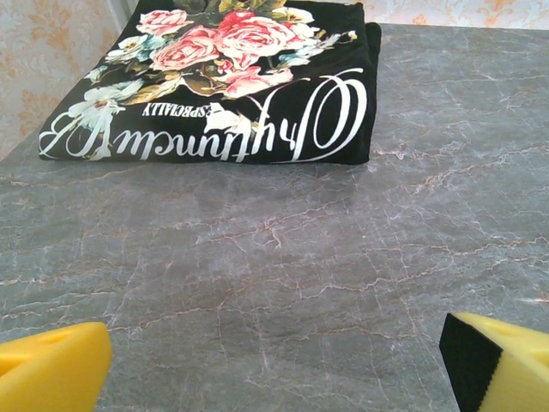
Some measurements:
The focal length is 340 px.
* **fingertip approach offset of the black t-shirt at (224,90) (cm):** 18
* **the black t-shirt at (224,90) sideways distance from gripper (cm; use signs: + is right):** -4
